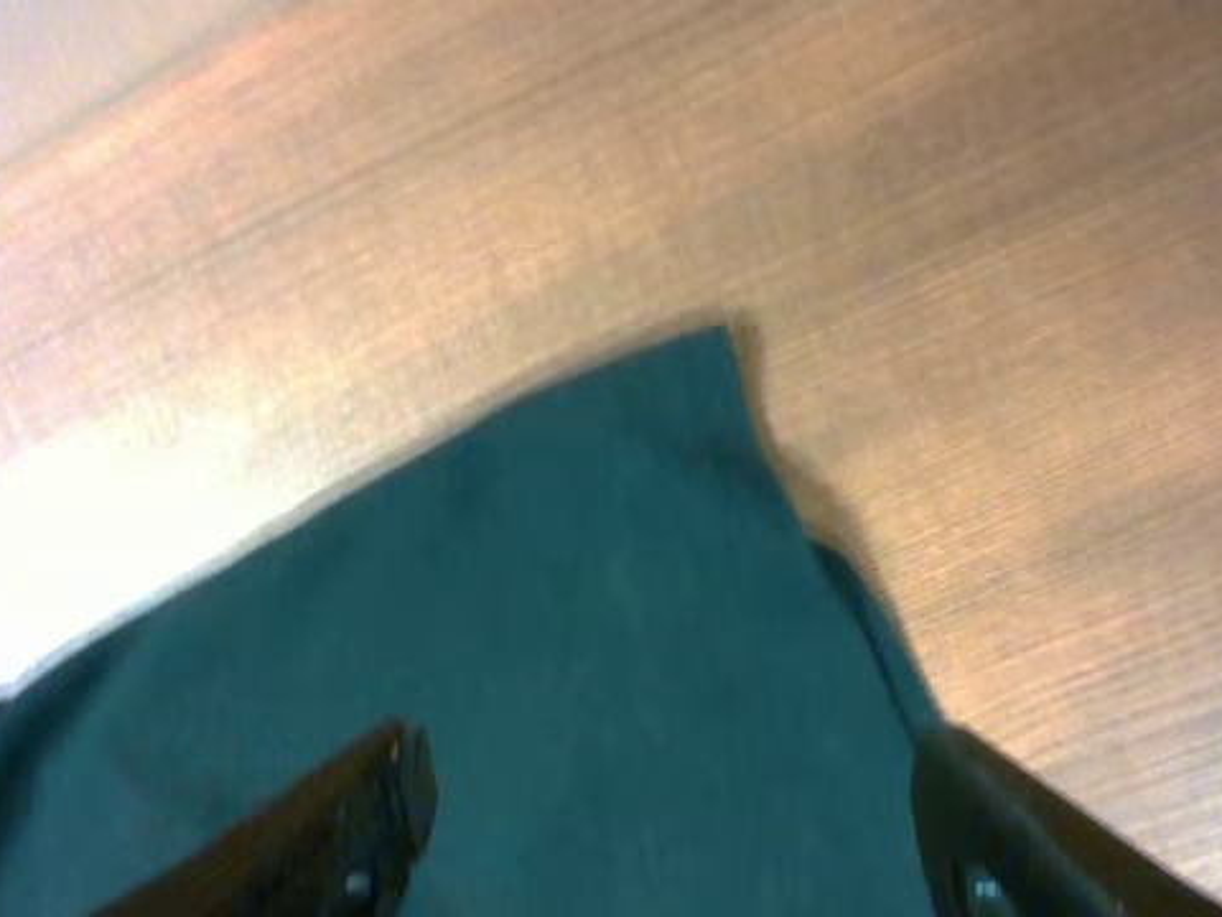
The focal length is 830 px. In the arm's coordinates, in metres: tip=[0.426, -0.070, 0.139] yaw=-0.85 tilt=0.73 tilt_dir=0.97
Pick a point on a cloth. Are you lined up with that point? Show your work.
Cloth: at (568, 599)
Spot straight below the gripper: (788, 718)
Gap right in the picture ≈ -0.067 m
Gap up in the picture ≈ 0.034 m
Picture right, in the arm's axes = (cos(yaw), sin(yaw)) = (cos(-0.85), sin(-0.85)) = (0.660, -0.751)
Picture up, in the arm's axes = (-sin(yaw), cos(yaw)) = (0.751, 0.660)
Move = gap right × picture right + gap up × picture up = -0.067 × (0.660, -0.751) + 0.034 × (0.751, 0.660) = (-0.019, 0.073) m
New position = tip + move = (0.426, -0.070) + (-0.019, 0.073) = (0.407, 0.003) m
Length of the move = √((-0.019)² + 0.073²) = 0.075 m
Lined up (within 0.02 m)? 0.075 ≥ 0.02, so no
